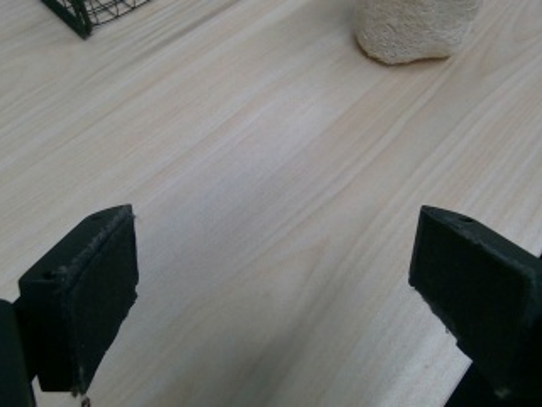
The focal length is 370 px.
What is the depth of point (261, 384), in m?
0.132
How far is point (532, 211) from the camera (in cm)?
16.4
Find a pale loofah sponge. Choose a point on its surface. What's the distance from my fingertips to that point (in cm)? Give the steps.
Where the fingertips would meet: pixel (273, 228), depth ≈ 11.4 cm
Pale loofah sponge: pixel (407, 29), depth ≈ 18.3 cm
Ahead = object depth - fingertip depth = 18.3 - 11.4 = 6.9 cm
Right of the fingertips ≈ 7.3 cm
Down from the fingertips ≈ -9.5 cm
Total distance = √(ahead² + right² + down²) = √(6.9² + 7.3² + (-9.5)²) = 13.8 cm
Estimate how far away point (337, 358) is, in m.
0.136
